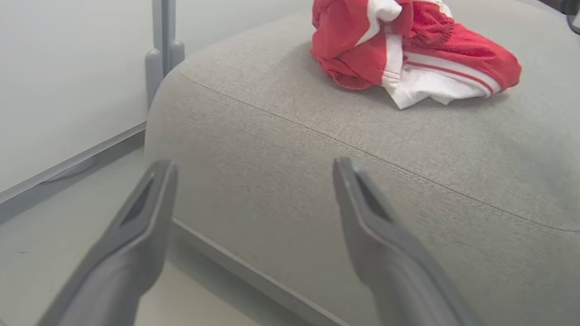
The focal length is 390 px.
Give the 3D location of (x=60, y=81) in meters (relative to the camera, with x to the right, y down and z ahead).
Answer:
(-0.403, -0.142, 0.648)

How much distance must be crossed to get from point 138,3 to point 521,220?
72.3cm

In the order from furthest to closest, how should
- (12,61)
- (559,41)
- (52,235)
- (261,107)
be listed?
(559,41) > (52,235) > (12,61) > (261,107)

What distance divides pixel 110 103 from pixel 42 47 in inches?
7.60

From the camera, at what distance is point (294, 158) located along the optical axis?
0.436 meters

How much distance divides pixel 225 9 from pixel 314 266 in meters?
0.749

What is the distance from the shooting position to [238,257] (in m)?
0.547

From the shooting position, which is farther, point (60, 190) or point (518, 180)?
point (60, 190)

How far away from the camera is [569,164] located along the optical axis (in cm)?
41.0

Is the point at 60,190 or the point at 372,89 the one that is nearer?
the point at 372,89

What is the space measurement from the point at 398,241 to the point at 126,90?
2.708 ft

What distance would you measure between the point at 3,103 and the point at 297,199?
1.627 feet

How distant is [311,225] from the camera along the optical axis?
44.9 centimetres

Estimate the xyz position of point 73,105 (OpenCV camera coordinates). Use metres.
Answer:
(-0.404, -0.106, 0.693)

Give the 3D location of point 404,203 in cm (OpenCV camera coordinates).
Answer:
(11.3, 4.0, 39.5)

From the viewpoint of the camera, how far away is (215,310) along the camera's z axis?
2.040 ft

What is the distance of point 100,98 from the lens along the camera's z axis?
74.5 centimetres

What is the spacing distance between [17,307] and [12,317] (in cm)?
1.8

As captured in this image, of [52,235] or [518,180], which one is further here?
[52,235]

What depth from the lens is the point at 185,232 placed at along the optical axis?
604mm

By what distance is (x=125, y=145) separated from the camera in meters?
0.902

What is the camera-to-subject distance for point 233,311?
62.6cm

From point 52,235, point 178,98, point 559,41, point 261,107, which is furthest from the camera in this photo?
point 559,41
